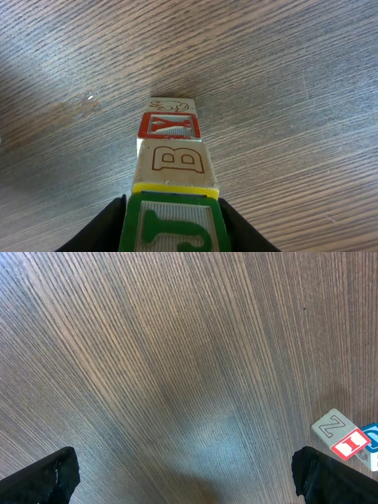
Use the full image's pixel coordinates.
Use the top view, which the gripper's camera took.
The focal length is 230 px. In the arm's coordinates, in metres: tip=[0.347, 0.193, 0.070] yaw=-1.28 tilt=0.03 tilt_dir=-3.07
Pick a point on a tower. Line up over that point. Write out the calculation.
Tower: pixel (168, 164)
Where the gripper would land: (171, 125)
Gap right in the picture ≈ 0.000 m
Gap up in the picture ≈ 0.022 m (measured parallel to the ground, though from here the point appears below the landing spot)
Picture right, in the arm's axes = (cos(yaw), sin(yaw)) = (cos(-1.28), sin(-1.28)) = (0.287, -0.958)
Picture up, in the arm's axes = (-sin(yaw), cos(yaw)) = (0.958, 0.287)
Move = gap right × picture right + gap up × picture up = 0.000 × (0.287, -0.958) + 0.022 × (0.958, 0.287) = (0.021, 0.006) m
New position = tip + move = (0.347, 0.193) + (0.021, 0.006) = (0.368, 0.199) m
Distance to move = √(0.021² + 0.006²) = 0.022 m
Lined up to begin with (within 0.02 m)? 0.022 ≥ 0.02, so no
